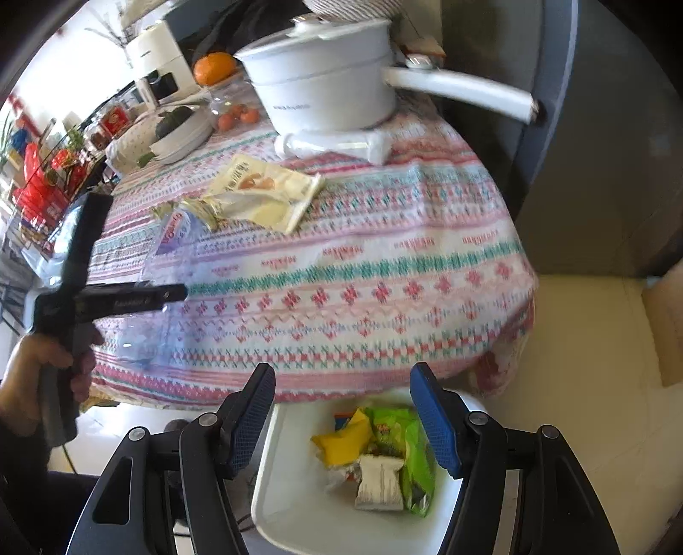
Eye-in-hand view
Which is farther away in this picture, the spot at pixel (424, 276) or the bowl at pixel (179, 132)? The bowl at pixel (179, 132) is more distant.
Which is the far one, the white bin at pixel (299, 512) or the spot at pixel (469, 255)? The white bin at pixel (299, 512) is farther.
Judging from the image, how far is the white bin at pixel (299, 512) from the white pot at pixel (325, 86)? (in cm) It comes to 55.8 cm.
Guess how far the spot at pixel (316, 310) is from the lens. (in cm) Roughly 23.5 cm from the viewpoint.
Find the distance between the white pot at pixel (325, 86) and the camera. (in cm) Looks like 24.9 cm.
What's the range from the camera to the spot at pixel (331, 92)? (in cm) I'd estimate 26.0 cm.
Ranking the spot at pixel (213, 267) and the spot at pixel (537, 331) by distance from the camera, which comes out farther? The spot at pixel (537, 331) is further.
